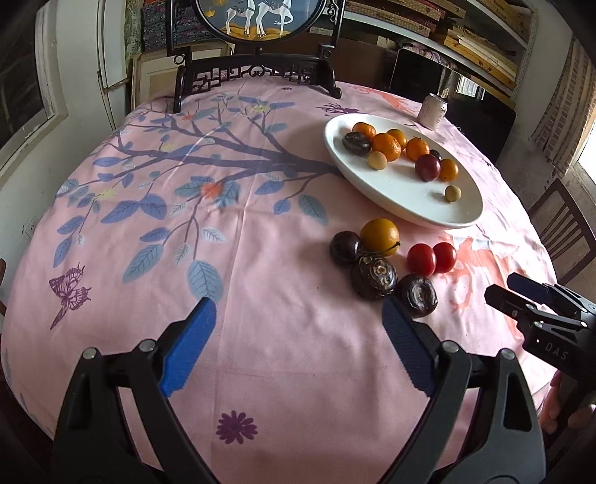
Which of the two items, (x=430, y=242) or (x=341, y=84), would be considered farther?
(x=341, y=84)

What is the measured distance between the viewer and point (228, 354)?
138mm

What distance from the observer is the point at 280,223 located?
0.704 ft

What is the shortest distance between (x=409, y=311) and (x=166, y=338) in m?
0.17

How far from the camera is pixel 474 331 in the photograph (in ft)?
0.55

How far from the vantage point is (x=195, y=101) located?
0.39 metres

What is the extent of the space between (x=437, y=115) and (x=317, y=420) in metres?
0.63

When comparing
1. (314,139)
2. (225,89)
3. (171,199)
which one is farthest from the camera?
(225,89)

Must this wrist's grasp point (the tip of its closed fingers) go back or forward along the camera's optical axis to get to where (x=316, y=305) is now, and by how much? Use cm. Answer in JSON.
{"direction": "forward", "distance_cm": 4.1}

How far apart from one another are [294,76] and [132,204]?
0.48 m

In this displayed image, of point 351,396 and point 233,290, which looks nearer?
point 351,396

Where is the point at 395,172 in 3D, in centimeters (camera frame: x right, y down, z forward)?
(13.6, -8.8, 29.2)

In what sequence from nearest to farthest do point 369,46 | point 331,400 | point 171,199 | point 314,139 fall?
point 331,400 → point 171,199 → point 314,139 → point 369,46

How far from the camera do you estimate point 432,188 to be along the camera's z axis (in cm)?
28.7

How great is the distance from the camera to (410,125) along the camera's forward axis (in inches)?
17.48

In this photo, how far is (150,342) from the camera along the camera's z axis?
0.07 meters

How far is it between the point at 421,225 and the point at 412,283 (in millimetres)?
78

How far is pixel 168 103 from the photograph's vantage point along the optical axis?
1.260ft

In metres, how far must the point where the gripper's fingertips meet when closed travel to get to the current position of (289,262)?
0.06

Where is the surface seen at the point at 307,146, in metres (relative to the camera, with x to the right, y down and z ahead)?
(0.014, -0.126, 0.304)

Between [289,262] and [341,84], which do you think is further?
[341,84]

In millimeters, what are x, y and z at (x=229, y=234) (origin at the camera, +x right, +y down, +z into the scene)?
(-62, -1, 200)

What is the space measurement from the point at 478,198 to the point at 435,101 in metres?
0.33

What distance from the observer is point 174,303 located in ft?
0.50

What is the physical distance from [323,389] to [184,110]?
19.44 inches

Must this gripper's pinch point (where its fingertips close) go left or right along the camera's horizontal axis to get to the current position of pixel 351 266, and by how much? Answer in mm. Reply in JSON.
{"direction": "right", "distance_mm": 47}

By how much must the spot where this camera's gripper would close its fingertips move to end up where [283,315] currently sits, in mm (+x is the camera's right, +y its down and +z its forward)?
(-11, 24, 32)
